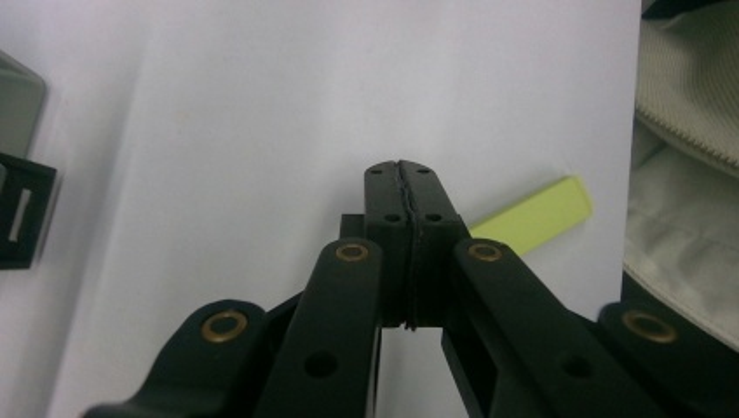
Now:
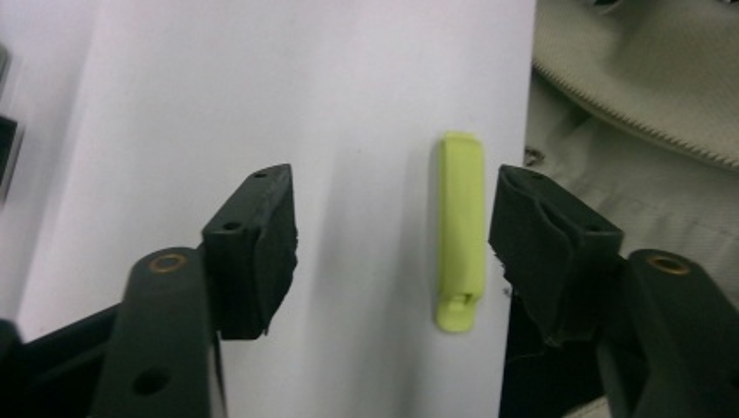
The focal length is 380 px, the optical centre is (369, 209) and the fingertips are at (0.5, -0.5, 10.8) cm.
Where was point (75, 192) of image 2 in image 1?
[119, 249]
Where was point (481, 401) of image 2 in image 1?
out of view
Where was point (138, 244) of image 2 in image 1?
[186, 303]
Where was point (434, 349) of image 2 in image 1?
out of view
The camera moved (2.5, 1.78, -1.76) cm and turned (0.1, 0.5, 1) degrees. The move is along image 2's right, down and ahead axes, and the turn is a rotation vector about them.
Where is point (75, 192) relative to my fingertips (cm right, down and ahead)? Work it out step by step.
In image 1: (119, 249)
Lens distortion: small
Corrected for the turn = (119, 249) rotated by (-0.1, -0.5, -1) degrees = (115, 254)
Parallax in y = 254 − 192 = 62 px
Pixels from centre = 254 − 209 = 45 px
Depth = (focal length × move down − pixels from centre × move ahead) ÷ parallax = (380 × 1.78 − 45 × (-1.76)) ÷ 62 = (676.4 − (-79.2)) ÷ 62 = 755.6 ÷ 62 = 12.2 cm
Right of the camera ≈ -9.6 cm
Down from the camera ≈ -0.6 cm
From the fingertips = (right, down, depth) − fingertips = (-9.6, -0.6, 12.2) − (0.5, -0.5, 10.8) = (-10.1, -0.1, 1.4) cm
If I closed now, would that point be between the fingertips? no
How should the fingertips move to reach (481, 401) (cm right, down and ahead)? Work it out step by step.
In image 1: out of view, so can't triangulate
Estimated depth ≈ 12.7 cm
Right of the camera = (x − centre x) × depth ÷ focal length = (481 − 369) × 12.7 ÷ 380 = 3.7 cm
Down from the camera = (y − centre y) × depth ÷ focal length = (401 − 209) × 12.7 ÷ 380 = 6.4 cm
From the fingertips = (right, down, depth) − fingertips = (3.7, 6.4, 12.7) − (0.5, -0.5, 10.8) = (3.2, 6.9, 1.9) cm
If I closed now, would that point be between the fingertips? no
